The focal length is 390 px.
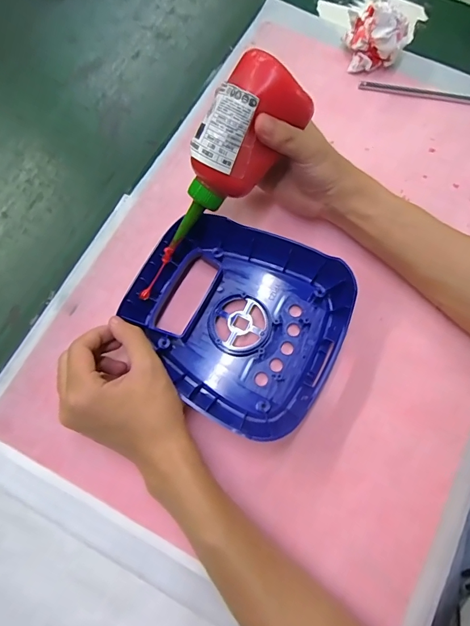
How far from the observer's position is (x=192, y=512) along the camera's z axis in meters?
0.266

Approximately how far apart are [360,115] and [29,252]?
15.12 inches

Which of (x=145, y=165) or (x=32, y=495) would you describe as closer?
(x=32, y=495)

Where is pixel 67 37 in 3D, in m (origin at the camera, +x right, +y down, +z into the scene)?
(-0.206, -0.339, 0.474)

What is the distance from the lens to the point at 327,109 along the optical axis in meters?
0.428

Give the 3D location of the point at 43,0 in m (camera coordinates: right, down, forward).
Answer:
(-0.252, -0.412, 0.508)

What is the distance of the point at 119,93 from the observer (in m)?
0.447

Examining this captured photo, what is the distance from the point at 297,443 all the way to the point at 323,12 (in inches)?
19.93

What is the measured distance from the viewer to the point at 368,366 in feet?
1.138

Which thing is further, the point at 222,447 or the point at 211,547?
the point at 222,447

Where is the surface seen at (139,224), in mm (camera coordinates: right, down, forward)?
(-95, -88, 385)

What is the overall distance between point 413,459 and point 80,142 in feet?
1.525

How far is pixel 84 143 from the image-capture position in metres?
0.433

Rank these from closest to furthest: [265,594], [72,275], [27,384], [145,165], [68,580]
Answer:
[265,594] < [68,580] < [27,384] < [72,275] < [145,165]

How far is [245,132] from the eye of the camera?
10.93 inches

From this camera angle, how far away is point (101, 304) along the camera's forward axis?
36.0 centimetres

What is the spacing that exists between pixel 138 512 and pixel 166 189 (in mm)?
300

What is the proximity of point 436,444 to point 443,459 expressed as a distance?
12mm

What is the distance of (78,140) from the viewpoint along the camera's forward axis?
43.4cm

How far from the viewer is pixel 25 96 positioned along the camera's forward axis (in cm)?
45.0

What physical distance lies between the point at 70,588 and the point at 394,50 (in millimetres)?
595

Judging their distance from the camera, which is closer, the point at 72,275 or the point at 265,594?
the point at 265,594

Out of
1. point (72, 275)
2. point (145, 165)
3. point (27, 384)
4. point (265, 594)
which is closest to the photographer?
point (265, 594)
